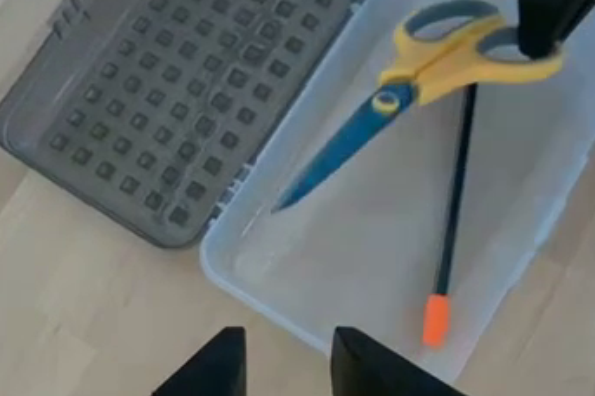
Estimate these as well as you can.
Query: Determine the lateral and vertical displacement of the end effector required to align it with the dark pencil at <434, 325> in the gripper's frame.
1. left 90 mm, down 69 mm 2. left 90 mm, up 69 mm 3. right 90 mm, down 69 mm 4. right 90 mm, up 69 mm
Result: 3
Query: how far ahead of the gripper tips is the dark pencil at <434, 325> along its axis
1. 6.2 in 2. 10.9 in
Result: 1
